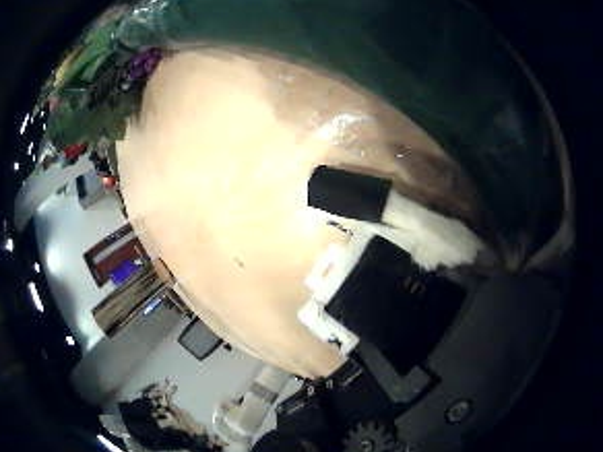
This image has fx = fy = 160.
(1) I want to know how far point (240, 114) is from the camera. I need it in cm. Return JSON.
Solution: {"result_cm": 5.9}
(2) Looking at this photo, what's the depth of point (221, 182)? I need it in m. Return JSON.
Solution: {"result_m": 0.085}
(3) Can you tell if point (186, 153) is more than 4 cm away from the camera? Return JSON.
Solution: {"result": true}
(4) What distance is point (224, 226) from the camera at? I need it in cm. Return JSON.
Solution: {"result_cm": 10.4}
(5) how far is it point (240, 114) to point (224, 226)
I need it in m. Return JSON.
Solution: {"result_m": 0.074}
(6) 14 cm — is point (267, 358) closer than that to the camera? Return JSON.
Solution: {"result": false}
